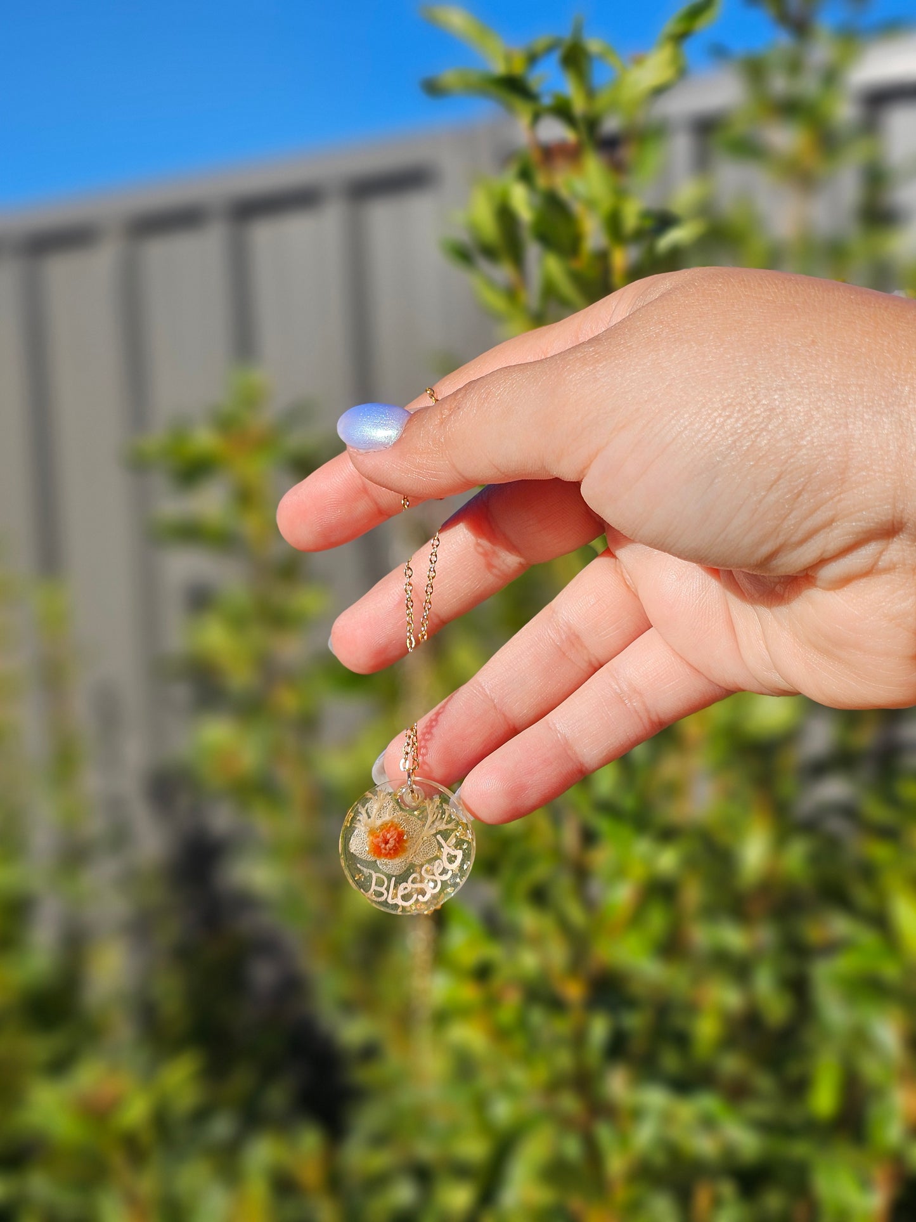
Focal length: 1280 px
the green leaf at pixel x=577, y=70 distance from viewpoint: 20.8 in
